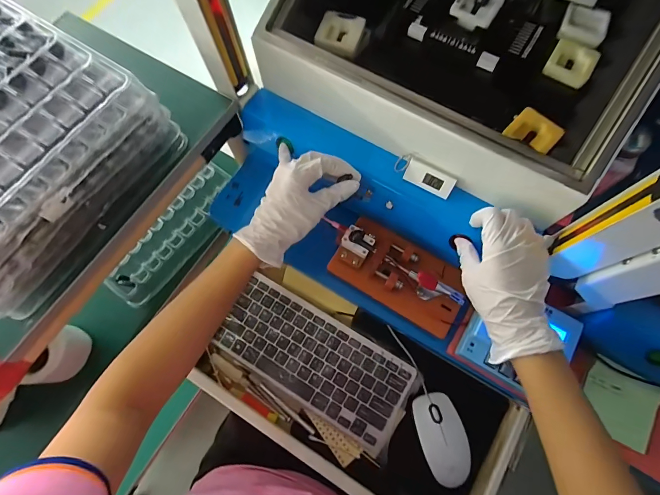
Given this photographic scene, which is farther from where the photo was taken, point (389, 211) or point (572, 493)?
point (389, 211)

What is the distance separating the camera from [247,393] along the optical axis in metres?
0.458

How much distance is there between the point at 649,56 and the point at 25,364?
2.230ft

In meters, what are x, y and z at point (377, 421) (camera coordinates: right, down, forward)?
(0.063, 0.231, 0.435)

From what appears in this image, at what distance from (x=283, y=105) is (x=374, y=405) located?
1.359 feet

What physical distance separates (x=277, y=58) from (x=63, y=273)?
0.327 metres

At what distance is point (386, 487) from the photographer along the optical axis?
1.356ft

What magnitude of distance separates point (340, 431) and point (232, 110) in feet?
1.444

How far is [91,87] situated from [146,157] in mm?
77

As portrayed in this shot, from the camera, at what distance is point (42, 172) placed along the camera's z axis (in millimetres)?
303

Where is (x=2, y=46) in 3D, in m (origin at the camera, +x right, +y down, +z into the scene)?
(-0.319, -0.195, 0.339)

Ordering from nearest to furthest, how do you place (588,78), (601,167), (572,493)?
1. (572,493)
2. (601,167)
3. (588,78)

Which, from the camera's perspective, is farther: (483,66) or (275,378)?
(275,378)

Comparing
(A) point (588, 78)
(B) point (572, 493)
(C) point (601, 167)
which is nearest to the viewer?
(B) point (572, 493)

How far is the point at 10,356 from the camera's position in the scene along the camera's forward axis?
330 millimetres

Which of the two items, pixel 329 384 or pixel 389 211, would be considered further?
pixel 329 384

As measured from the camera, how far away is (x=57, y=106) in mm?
320

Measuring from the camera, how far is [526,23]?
1.305ft

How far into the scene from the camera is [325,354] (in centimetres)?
46.0

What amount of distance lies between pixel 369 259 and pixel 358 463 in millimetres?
266

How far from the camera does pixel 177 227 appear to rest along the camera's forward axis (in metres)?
0.549

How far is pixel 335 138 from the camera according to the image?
0.434 meters

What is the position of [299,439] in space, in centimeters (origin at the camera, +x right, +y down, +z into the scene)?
(-3.9, 25.5, 43.7)
